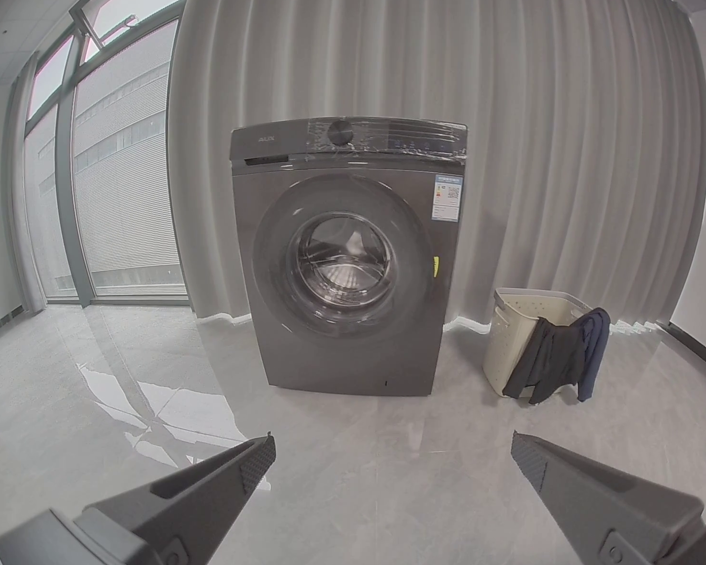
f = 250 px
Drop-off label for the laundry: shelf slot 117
**What depth does the camera see the machine at (347, 253) at? I need it in centimeters. Roughly is fine. Reply in plain English.**
That's 69 cm.

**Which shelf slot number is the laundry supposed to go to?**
Slot 117

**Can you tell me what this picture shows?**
A dark front-loading washing machine stands before grey curtains on a shiny floor, with a pale laundry basket with dark clothes draped over it to its right and two gripper jaws in the foreground.

**I want the one farther from the camera, pixel (444, 408) or pixel (171, 327). Reply in plain English.**
Pixel (171, 327) is farther.

**i need the depth for pixel (476, 477)
I need it in centimeters. Roughly is fine. Reply in plain English.**
That's 50 cm.

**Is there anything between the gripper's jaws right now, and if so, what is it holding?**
Nothing, it's empty

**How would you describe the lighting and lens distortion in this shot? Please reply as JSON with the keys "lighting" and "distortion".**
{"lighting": "daylight from the windows on the left", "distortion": "strong wide-angle curvature"}

